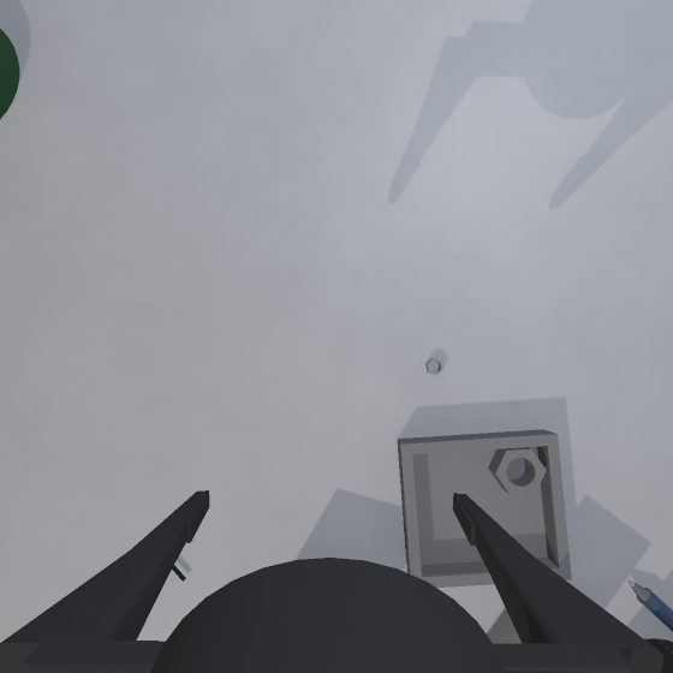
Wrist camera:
Is the tray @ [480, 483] positioned less than 6 cm from the arm's fingertips? (Y/N) N
Aligning with the nut @ [440, 365]. Lateral correction? Vertical correction, in cm? No need to be exact. right: 7 cm, then up: 2 cm
Is the gripper going to be short of the nut @ [529, 475] even after moving 6.2 cm in the direction it points? (Y/N) Y
To line the tool tip up with the spot at [81, 353], do you move up or down in the image? up
Gripper-frame vertical error to the spot at [34, 171], in cm? No need to be exact. up: 15 cm
Tell me the distance from the viewpoint to the spot at [81, 353]. Report lengths in cm. No need to be exact. 27 cm
Measure the gap from the fingertips to the spot at [84, 441]. Report lengths in cm. No need to be exact. 20 cm
